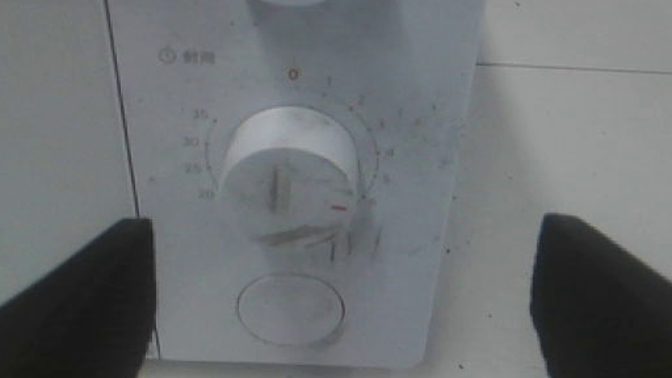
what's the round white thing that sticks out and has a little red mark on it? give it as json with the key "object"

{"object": "timer knob"}

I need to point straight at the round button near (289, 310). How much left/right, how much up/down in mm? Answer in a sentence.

Jog 17 mm to the left and 74 mm down.

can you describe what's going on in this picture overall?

it's a close-up of the front of a light-coloured appliance, probably a microwave or small oven, with a dial surrounded by printed numbers. there's a flat round shape on the panel too, and a pale surface off to the right. two dark, blurry gripper fingers poke in from the left and right edges.

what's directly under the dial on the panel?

a flat round button-like circle is under the dial.

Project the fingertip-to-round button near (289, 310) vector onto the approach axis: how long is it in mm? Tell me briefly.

Looks like 78 mm.

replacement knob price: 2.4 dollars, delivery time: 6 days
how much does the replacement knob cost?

the replacement knob costs 2.4 dollars.

